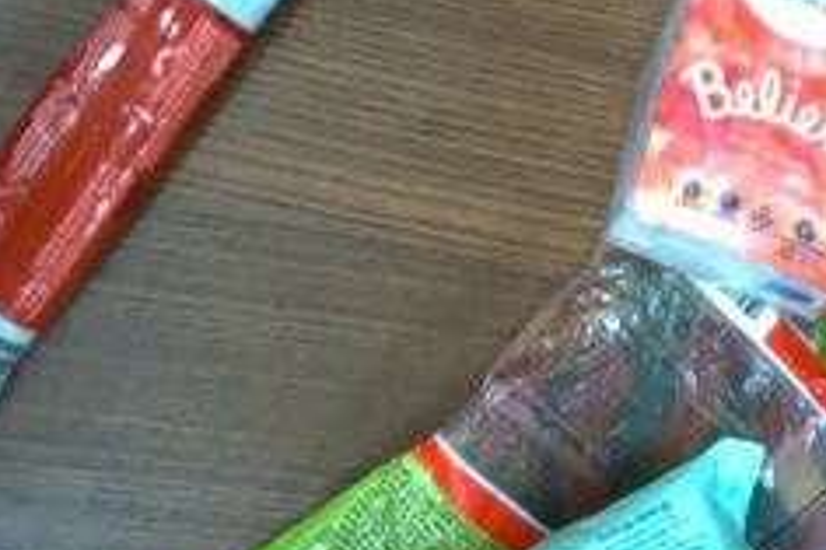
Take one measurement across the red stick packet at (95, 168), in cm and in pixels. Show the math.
Physical size: about 3.1 cm
Edges: (22, 117), (142, 202)
Apparent size = sqrt((142 - 22)^2 + (202 - 117)^2) = 147 px
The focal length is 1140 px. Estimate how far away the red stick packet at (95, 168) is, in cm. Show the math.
Depth = focal length * physical size / apparent size = 1140 * 3.1 / 147 = 24.0 cm
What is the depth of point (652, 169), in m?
0.228
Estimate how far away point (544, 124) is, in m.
0.269
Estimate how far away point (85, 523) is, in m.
0.266
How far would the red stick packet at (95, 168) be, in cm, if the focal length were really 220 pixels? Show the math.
Depth = focal length * physical size / apparent size = 220 * 3.1 / 147 = 4.6 cm
